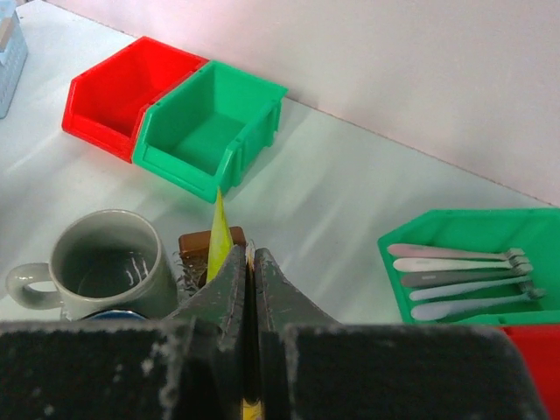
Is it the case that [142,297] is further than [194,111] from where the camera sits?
No

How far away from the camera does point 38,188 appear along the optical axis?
1.431 feet

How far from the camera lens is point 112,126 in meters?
0.513

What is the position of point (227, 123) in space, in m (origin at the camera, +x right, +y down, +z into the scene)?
(-0.077, -0.125, 0.542)

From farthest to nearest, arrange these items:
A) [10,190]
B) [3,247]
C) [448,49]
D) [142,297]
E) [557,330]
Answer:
[448,49], [10,190], [3,247], [557,330], [142,297]

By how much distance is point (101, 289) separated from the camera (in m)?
0.356

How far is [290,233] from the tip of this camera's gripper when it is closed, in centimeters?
29.0

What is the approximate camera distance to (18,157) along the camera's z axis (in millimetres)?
463

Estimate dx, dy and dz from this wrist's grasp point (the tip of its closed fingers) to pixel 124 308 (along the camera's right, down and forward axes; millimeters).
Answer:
(-104, 56, 124)

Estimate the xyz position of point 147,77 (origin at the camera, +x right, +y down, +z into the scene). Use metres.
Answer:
(-0.203, -0.202, 0.558)

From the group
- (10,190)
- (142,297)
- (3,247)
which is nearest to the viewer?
(142,297)

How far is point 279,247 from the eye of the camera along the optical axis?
423mm

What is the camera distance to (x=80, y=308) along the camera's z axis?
0.924ft

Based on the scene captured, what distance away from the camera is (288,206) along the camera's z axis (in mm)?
462

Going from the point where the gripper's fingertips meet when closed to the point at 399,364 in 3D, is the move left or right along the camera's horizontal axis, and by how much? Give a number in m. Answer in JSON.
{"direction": "right", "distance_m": 0.022}

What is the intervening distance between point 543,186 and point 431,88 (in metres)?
0.202

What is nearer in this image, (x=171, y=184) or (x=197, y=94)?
(x=171, y=184)

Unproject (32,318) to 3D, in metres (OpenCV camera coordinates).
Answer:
(-0.237, 0.104, 0.340)

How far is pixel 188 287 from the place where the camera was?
1.031 ft

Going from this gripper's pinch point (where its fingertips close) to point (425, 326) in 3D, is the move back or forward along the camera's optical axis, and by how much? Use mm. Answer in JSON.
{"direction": "back", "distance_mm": 113}

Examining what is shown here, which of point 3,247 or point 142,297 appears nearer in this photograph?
point 142,297

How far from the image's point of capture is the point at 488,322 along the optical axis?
31.2cm

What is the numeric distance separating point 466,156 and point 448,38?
0.166 metres

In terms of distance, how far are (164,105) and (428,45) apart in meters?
0.334

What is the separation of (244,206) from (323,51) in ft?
0.876

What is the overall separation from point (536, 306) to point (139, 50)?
584mm

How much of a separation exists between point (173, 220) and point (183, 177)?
2.01 inches
